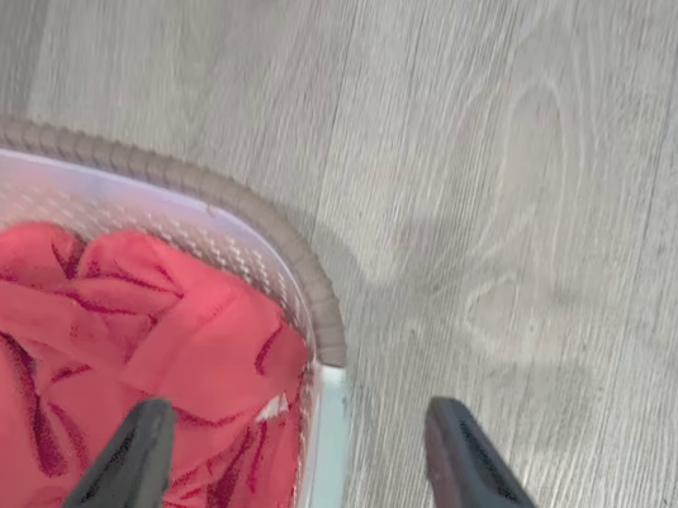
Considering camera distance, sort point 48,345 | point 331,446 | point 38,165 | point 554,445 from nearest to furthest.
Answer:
point 331,446 < point 38,165 < point 48,345 < point 554,445

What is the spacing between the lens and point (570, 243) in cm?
36.4

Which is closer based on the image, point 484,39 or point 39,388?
point 39,388

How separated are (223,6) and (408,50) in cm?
11.1

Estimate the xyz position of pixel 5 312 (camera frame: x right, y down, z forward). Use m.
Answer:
(-0.156, 0.027, 0.279)

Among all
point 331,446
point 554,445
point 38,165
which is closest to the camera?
point 331,446

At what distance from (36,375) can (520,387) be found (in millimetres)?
257

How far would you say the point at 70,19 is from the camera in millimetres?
375

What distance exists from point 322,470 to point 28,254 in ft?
0.61

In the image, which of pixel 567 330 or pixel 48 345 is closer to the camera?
pixel 48 345

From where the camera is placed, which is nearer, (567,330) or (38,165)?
(38,165)

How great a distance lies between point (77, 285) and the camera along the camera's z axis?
0.912ft

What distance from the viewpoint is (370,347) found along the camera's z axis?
1.180 feet

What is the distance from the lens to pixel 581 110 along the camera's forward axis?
36.9cm

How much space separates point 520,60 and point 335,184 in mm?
125

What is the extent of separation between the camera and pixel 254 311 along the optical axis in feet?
0.85

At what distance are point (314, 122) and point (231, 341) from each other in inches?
6.46

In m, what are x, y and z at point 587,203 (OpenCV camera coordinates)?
(0.138, -0.028, 0.365)

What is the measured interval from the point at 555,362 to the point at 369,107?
0.589ft

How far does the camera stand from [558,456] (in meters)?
0.35

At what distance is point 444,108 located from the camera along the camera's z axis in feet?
1.21

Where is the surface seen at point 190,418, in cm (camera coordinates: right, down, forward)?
(-6.7, 7.4, 27.4)

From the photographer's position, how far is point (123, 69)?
0.37m
